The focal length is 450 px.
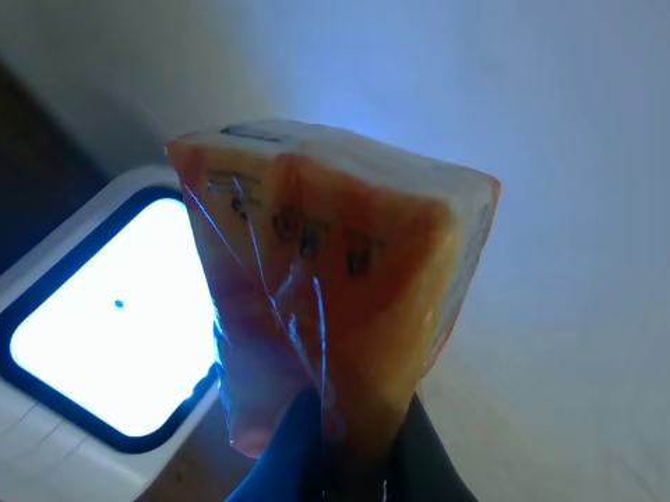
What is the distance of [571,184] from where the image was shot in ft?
0.558

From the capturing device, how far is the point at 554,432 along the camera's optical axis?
0.272 metres

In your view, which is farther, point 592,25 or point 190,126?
point 190,126

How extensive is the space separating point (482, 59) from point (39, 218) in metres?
0.211

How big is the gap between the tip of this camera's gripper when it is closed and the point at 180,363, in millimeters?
108

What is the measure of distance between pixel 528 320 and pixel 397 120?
119mm

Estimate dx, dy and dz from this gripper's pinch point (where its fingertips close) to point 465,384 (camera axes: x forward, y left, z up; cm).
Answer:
(17.6, -7.6, -4.6)

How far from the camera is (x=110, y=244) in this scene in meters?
0.162

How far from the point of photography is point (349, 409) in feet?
0.223

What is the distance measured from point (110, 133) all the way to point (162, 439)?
0.155 metres

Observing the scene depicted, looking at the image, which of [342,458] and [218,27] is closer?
[342,458]

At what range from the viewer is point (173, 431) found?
0.572 ft

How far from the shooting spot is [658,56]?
0.135m

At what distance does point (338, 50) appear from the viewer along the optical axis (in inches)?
6.70

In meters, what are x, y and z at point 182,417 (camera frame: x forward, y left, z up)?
(0.177, 0.059, -0.065)

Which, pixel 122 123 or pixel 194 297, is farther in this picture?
pixel 122 123

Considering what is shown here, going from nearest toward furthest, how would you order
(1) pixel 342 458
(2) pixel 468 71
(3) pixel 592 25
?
(1) pixel 342 458
(3) pixel 592 25
(2) pixel 468 71

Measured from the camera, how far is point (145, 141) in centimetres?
23.2

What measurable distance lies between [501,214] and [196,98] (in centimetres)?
14.5

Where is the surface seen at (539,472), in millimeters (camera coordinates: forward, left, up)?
(304, -140, -151)

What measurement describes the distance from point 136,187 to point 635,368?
240 millimetres

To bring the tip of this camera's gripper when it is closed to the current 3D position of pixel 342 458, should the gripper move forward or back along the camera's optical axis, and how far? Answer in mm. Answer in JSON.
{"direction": "back", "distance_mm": 28}

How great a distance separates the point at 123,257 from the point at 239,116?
0.268 feet

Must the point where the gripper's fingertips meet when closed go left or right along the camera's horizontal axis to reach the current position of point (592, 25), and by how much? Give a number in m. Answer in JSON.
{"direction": "right", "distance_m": 0.077}

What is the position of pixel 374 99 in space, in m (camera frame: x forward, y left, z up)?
(0.178, -0.016, 0.060)

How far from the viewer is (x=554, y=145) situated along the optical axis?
0.536ft

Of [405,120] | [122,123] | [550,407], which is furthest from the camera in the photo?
[550,407]
